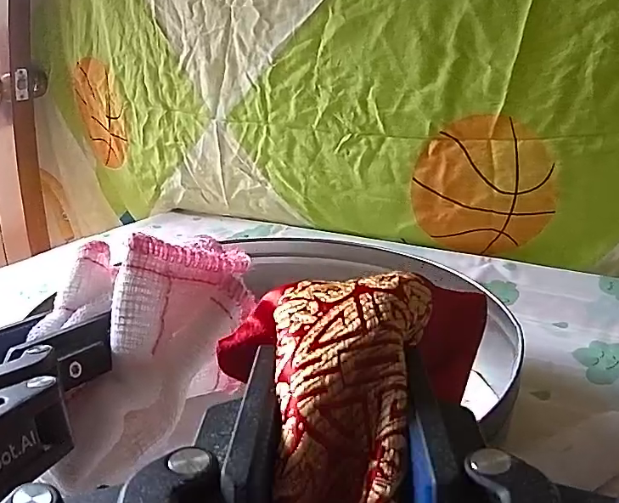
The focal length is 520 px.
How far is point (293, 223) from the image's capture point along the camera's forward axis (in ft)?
2.022

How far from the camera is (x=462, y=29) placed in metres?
0.425

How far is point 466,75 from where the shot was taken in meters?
0.439

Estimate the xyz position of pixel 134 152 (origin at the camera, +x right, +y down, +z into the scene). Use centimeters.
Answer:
(-25.1, -13.9, 70.7)

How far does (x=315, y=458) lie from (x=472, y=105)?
1.378ft

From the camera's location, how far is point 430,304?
0.401 ft

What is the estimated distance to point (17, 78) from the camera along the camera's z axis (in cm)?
73.9

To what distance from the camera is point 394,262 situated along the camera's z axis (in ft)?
1.164

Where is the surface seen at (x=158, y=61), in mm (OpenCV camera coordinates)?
(-198, -243, 626)

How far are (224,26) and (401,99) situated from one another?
0.761ft

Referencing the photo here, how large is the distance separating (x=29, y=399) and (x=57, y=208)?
912 millimetres

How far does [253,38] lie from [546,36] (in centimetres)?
31.2

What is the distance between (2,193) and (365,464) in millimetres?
941

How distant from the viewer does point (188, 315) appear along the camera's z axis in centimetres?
16.7

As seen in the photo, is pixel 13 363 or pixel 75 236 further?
pixel 75 236

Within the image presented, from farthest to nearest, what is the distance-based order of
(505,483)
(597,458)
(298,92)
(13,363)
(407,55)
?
(298,92)
(407,55)
(597,458)
(13,363)
(505,483)

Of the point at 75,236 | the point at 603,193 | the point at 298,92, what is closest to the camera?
the point at 603,193

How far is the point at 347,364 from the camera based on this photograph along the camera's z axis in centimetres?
10.1

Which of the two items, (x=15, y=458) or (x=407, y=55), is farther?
(x=407, y=55)

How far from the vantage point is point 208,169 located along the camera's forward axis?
64.5 cm

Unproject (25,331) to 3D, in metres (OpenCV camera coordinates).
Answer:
(-0.096, 0.028, 0.156)

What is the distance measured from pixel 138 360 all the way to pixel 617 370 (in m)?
0.305

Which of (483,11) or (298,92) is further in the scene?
(298,92)
